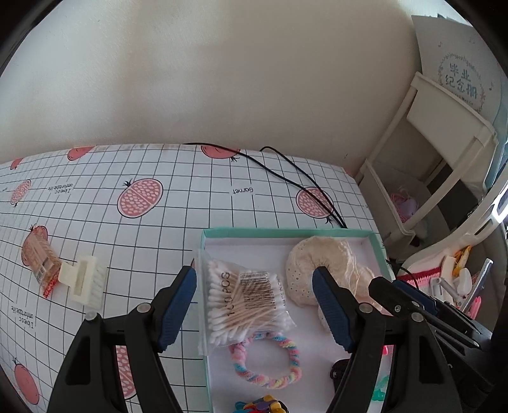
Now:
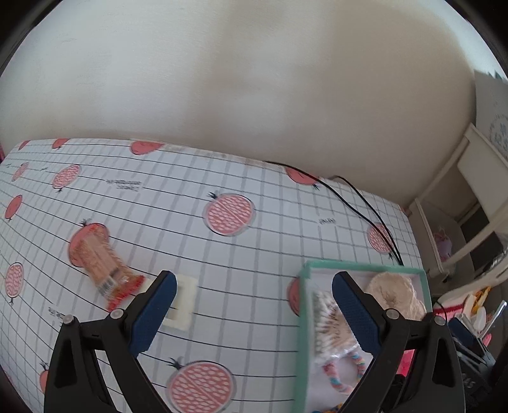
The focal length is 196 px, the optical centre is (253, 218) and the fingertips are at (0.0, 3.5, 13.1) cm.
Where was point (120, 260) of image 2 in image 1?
[51, 252]
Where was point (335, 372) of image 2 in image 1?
[240, 357]
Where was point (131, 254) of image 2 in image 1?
[62, 246]
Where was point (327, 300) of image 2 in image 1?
[217, 270]
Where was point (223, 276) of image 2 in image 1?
[129, 256]
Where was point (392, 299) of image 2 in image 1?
[326, 267]
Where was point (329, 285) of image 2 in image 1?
[235, 257]
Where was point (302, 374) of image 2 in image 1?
[203, 357]
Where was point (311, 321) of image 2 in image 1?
[203, 295]
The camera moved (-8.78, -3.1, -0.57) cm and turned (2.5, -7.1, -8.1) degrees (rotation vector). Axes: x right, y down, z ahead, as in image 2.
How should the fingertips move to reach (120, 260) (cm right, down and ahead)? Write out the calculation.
Match in image 1: (51, 252)
Lens distortion: too large to triangulate
Depth by eye ≈ 16.9 cm
Right of the camera ≈ -14.1 cm
Down from the camera ≈ 4.4 cm
Offset = (right, down, depth) - fingertips = (-14.1, 4.4, 16.9) - (0.0, 3.5, 13.1) = (-14.1, 0.9, 3.8) cm
Would closing now pinch that exact spot? no
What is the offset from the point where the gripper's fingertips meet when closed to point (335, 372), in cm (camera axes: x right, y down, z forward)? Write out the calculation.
Match in image 1: (240, 357)
Lens distortion: too large to triangulate
Depth by eye ≈ 14.2 cm
Right of the camera ≈ 8.5 cm
Down from the camera ≈ 15.9 cm
Offset = (right, down, depth) - fingertips = (8.5, 15.9, 14.2) - (0.0, 3.5, 13.1) = (8.5, 12.4, 1.1) cm
Would closing now pinch that exact spot? no
